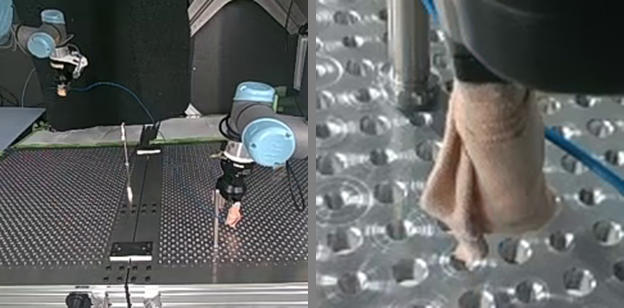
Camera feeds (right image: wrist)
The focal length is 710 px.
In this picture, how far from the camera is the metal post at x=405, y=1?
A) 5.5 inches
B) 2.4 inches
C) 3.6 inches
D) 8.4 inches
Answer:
D)
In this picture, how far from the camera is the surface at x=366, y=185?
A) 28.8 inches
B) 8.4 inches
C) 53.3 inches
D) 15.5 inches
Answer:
B)
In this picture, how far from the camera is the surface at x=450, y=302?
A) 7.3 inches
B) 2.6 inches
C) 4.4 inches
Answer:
A)
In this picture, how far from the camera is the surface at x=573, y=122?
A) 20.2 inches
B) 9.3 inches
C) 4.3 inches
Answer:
B)
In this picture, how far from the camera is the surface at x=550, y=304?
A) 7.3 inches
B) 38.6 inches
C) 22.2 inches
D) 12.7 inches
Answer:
A)
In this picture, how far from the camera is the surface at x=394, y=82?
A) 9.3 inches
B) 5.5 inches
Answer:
A)
